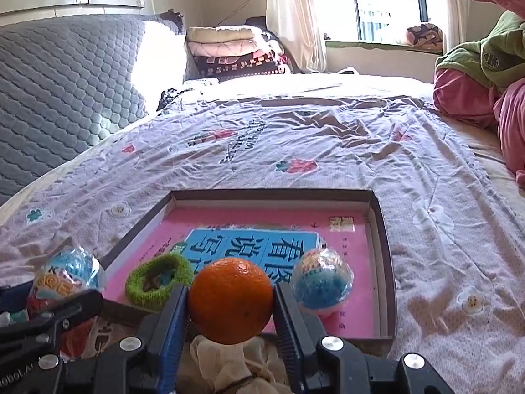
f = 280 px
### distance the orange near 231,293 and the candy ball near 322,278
119 mm

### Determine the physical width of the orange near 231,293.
35 mm

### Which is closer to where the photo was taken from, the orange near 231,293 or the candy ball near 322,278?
the orange

